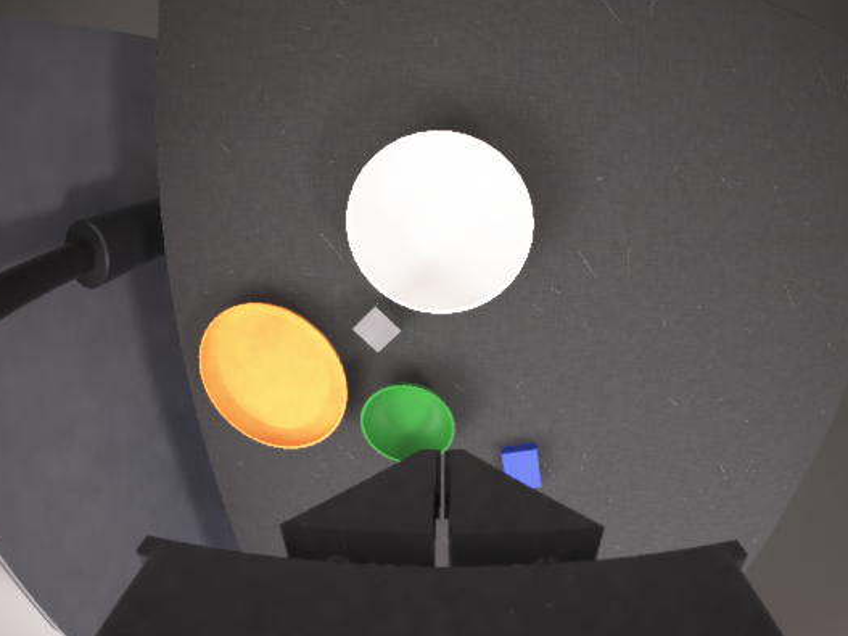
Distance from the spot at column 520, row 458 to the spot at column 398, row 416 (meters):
0.146
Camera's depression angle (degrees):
67
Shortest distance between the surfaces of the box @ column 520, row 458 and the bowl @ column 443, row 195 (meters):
0.187
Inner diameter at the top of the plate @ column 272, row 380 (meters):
0.178
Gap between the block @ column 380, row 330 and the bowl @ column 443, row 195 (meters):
0.029
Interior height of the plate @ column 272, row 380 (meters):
0.017
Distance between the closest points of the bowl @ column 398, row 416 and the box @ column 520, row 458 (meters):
0.063
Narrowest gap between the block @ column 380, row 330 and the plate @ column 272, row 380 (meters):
0.031
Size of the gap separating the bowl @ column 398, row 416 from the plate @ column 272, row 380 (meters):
0.021
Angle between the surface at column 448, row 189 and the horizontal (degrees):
1
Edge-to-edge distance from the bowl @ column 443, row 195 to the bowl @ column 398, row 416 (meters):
0.085
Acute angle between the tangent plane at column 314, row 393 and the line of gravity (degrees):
90
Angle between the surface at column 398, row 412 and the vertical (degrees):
90
